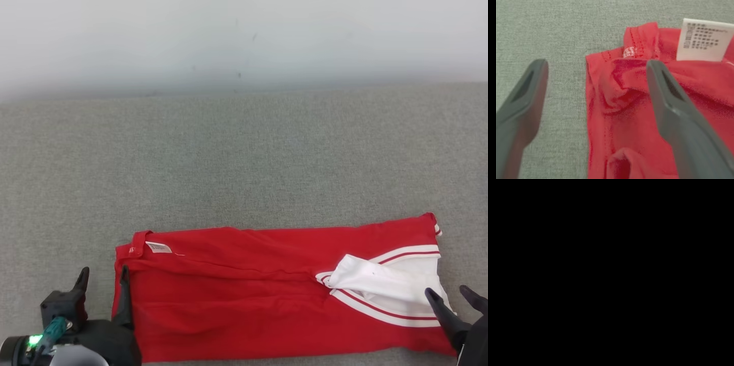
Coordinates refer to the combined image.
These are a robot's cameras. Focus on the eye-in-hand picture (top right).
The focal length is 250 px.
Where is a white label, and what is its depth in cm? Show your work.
Pixel: (705, 40)
Edge pixels: (678, 38), (728, 45)
Apparent size = sqrt((728 - 678)^2 + (45 - 38)^2) = 50 px
Physical size ≈ 2.9 cm
Distance from the camera = focal length * physical size / apparent size = 250 * 2.9 / 50 = 14.5 cm
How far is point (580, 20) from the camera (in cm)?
21.0
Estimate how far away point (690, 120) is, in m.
0.076
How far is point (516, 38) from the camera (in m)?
0.197
